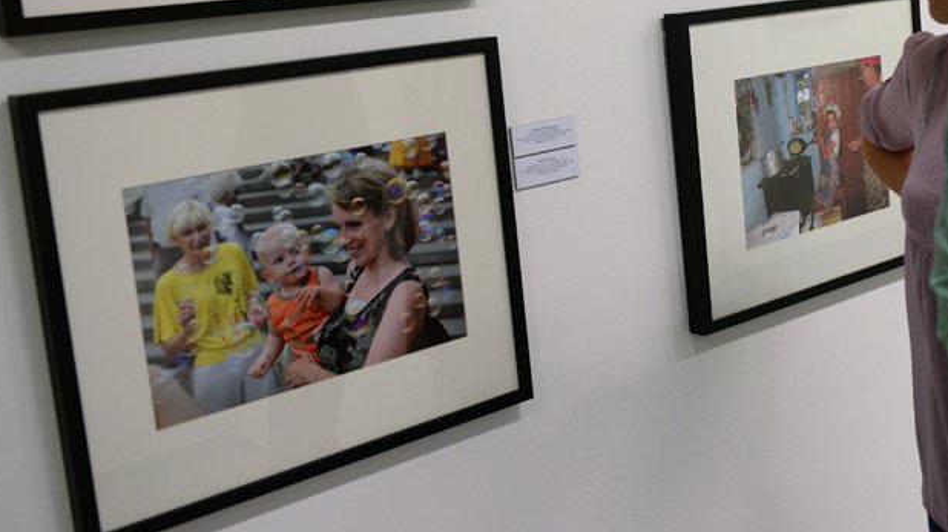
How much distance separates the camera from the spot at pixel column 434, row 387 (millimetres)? Estimated at 2001 mm.
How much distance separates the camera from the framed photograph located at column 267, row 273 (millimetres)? Estimated at 1848 mm.
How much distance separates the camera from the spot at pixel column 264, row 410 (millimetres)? Estimated at 1858 mm.
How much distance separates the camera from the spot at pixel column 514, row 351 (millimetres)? Estimated at 2069 mm.
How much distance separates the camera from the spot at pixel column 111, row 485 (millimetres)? Estimated at 1744 mm.
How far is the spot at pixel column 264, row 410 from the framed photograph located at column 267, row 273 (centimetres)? Straight line: 15.8 cm.
